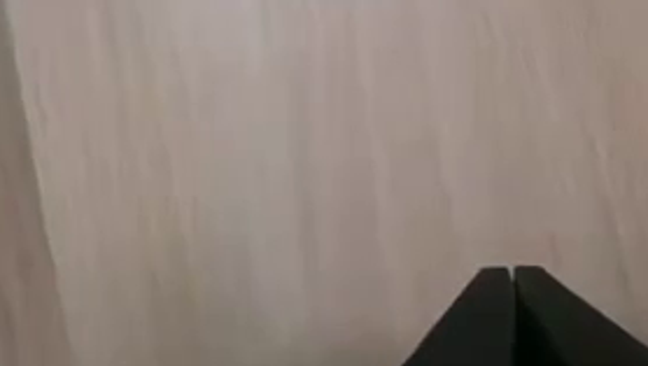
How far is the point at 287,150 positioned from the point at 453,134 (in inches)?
1.36

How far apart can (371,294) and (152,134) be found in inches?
2.28

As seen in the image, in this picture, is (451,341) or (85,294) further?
(85,294)

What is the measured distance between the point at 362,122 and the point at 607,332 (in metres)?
0.086

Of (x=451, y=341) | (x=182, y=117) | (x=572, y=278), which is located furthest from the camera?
(x=182, y=117)

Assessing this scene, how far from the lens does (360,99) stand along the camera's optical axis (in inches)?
6.21

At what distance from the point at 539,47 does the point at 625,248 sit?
0.145ft

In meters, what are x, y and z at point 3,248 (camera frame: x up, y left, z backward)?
(-0.018, 0.086, -0.224)

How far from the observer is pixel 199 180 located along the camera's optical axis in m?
0.165

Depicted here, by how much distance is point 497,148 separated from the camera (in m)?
0.150

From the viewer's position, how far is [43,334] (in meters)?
0.218

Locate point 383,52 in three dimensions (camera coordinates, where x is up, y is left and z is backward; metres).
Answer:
(0.027, -0.013, -0.158)

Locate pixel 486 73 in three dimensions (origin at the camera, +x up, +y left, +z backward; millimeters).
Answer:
(23, -34, -152)

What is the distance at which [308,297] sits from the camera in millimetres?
157

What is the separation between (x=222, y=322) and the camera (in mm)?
161

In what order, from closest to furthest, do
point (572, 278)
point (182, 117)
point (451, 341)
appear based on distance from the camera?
1. point (451, 341)
2. point (572, 278)
3. point (182, 117)

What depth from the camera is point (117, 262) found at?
168mm

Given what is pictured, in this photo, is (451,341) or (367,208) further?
(367,208)

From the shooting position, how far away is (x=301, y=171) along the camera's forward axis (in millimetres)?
159

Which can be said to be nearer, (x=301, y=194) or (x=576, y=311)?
(x=576, y=311)

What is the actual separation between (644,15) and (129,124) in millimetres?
111

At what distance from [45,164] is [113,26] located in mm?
33

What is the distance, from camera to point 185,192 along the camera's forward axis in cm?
16.5
